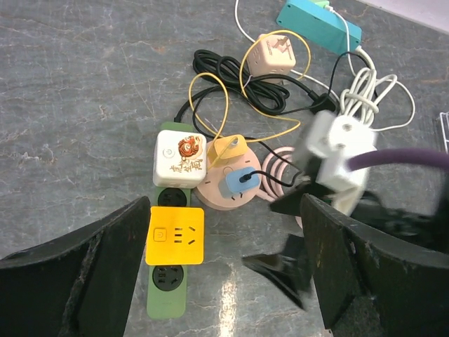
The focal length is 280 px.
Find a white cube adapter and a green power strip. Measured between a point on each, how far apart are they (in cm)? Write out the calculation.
White cube adapter: pixel (179, 158), depth ≈ 30.9 cm
Green power strip: pixel (167, 298), depth ≈ 32.3 cm
Offset in the image plane ≈ 16.6 cm
Depth offset = 32.3 - 30.9 = 1.4 cm
Total distance = sqrt(offset in the image plane^2 + depth offset^2) = sqrt(16.6^2 + 1.4^2) = 16.7 cm
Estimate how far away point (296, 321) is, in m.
0.385
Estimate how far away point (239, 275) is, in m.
0.381
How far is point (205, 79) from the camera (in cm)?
44.6
